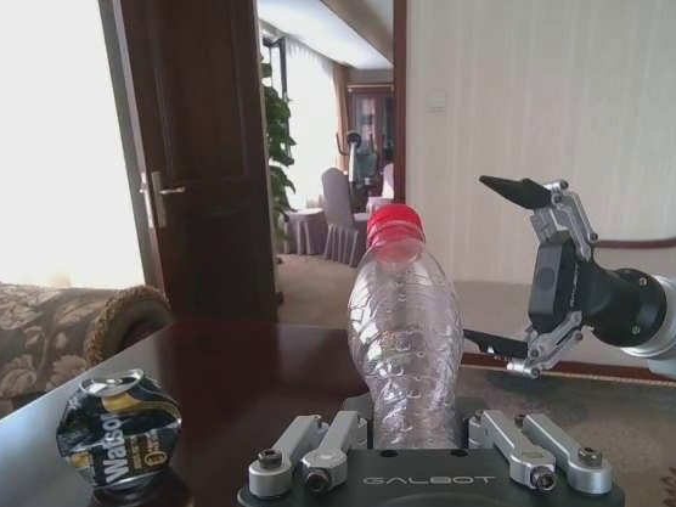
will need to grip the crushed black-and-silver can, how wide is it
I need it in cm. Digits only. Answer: 12.2
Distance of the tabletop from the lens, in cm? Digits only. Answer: 66.7
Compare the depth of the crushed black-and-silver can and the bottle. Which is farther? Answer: crushed black-and-silver can
